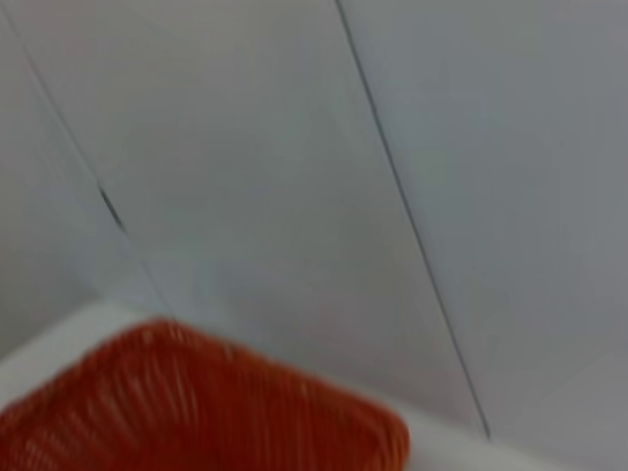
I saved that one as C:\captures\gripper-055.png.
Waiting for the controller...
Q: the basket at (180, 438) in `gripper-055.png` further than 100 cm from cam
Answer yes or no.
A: no
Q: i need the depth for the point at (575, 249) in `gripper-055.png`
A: approximately 33.0 cm
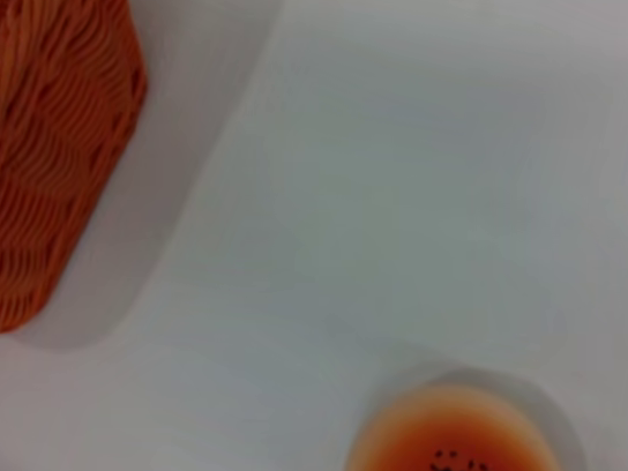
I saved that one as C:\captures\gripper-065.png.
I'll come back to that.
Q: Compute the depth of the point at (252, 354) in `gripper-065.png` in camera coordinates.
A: approximately 27.6 cm
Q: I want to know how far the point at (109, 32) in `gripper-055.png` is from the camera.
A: approximately 50.8 cm
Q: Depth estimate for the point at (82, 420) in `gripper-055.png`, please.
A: approximately 52.8 cm
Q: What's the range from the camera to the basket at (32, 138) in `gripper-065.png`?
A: approximately 23.3 cm
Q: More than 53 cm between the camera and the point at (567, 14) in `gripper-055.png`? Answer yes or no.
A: no
